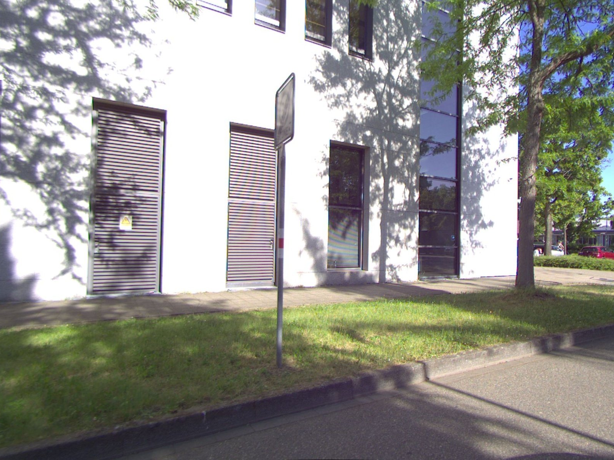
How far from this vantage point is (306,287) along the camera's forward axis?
34.8 feet

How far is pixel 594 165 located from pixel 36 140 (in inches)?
953

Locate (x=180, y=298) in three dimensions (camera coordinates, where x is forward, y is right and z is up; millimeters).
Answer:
(8686, -2832, -1489)

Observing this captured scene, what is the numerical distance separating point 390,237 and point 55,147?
30.2ft

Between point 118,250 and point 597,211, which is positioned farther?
point 597,211

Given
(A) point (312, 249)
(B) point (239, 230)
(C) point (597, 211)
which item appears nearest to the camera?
(B) point (239, 230)

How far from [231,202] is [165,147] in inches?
80.5

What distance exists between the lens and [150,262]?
9.26 m

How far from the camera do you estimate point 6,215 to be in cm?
788

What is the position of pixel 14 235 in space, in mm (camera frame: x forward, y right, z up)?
(7945, -5810, -120)

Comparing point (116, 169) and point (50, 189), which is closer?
point (50, 189)

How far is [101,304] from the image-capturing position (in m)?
7.75

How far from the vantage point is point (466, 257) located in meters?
14.0

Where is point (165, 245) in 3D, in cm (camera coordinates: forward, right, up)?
(919, -332, -35)

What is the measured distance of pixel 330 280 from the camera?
11.3 metres

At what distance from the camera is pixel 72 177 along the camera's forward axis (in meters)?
8.39

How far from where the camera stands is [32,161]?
8.08 meters

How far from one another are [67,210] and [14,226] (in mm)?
941

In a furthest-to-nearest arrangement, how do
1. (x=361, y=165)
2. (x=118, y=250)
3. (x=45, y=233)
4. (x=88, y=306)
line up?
(x=361, y=165) → (x=118, y=250) → (x=45, y=233) → (x=88, y=306)

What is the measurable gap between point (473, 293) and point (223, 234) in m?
6.49

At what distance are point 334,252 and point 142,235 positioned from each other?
26009mm

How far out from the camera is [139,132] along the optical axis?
9216 millimetres
